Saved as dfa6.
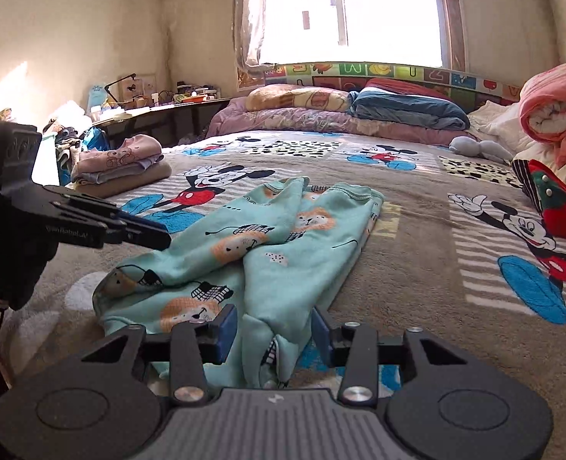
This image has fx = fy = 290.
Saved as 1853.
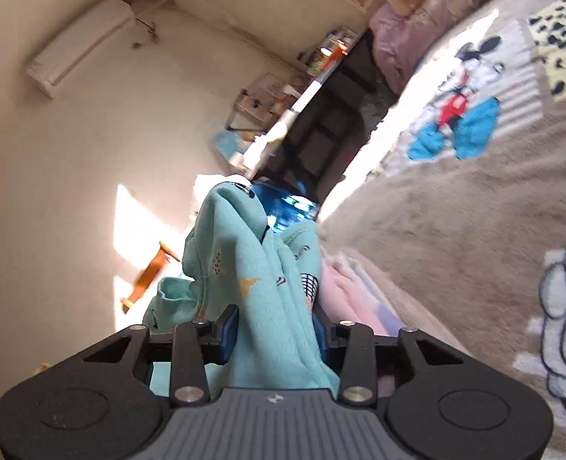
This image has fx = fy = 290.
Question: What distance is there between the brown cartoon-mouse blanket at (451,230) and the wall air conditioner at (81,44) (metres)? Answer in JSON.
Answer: {"estimate_m": 2.16}

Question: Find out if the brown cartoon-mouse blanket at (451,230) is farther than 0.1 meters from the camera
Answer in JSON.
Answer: {"estimate": true}

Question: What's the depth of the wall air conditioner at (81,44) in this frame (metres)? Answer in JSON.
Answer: {"estimate_m": 1.23}

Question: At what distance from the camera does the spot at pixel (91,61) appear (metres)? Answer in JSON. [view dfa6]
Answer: {"estimate_m": 1.47}

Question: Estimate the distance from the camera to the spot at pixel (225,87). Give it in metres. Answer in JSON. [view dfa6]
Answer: {"estimate_m": 2.04}

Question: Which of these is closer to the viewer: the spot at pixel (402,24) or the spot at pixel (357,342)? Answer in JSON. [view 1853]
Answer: {"estimate": "spot at pixel (357,342)"}

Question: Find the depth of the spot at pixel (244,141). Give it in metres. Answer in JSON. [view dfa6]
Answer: {"estimate_m": 1.15}

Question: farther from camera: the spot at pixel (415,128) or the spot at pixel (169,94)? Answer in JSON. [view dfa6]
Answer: {"estimate": "spot at pixel (169,94)"}

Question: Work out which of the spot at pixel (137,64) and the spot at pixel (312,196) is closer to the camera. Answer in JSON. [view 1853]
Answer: {"estimate": "spot at pixel (312,196)"}

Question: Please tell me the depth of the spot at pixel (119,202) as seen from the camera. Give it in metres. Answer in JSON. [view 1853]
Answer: {"estimate_m": 1.40}

